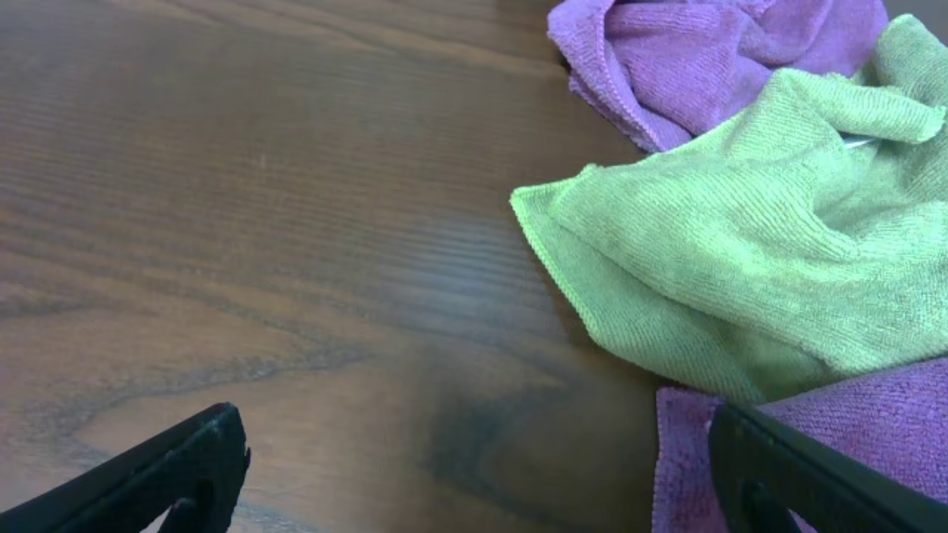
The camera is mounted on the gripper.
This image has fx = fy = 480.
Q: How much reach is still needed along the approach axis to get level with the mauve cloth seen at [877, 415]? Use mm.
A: Approx. 45 mm.
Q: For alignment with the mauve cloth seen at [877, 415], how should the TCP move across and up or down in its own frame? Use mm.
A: Go 128 mm to the right and 34 mm down.
